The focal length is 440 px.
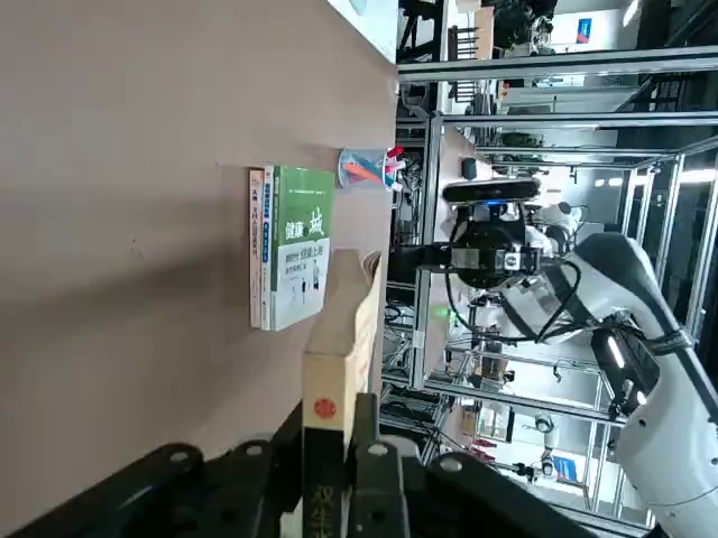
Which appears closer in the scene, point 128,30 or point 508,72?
point 128,30

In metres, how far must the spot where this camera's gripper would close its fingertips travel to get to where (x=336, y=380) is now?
0.060

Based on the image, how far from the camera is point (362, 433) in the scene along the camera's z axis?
0.403 ft

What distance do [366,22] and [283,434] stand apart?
40.06 inches

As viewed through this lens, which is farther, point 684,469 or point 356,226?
point 356,226

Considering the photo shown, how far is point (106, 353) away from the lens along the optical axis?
0.418m

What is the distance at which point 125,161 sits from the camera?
0.415 meters

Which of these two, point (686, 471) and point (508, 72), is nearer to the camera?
point (686, 471)

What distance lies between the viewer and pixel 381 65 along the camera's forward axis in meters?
1.059

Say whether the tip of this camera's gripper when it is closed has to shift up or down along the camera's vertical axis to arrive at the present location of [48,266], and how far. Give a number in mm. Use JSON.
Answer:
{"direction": "up", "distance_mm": 58}

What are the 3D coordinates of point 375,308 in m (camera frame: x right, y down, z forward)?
(0.005, 0.011, 0.143)

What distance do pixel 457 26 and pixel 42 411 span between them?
1956 millimetres

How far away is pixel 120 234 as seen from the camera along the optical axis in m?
0.420

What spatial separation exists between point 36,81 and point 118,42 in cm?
9.2

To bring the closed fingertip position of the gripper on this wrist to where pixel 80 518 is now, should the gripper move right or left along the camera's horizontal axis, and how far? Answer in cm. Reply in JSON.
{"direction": "left", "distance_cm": 4.7}

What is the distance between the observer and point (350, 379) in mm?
104

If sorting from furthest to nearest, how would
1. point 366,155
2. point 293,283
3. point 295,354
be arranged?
point 366,155 > point 295,354 > point 293,283

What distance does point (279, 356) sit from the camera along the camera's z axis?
736mm

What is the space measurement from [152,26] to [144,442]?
434 millimetres

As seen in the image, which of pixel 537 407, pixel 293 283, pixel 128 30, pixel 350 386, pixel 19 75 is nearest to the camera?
pixel 350 386

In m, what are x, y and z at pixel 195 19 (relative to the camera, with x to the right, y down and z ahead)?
(-0.184, -0.285, 0.480)

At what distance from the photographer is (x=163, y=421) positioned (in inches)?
19.58

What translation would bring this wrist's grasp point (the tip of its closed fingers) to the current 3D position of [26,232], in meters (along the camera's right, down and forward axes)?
(-0.255, -0.084, 0.183)

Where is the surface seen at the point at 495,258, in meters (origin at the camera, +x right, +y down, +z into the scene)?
(0.162, -0.020, 0.525)

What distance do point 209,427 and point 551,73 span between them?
40.90 inches

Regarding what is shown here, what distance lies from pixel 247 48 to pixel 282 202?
0.672 feet

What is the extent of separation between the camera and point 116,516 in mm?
84
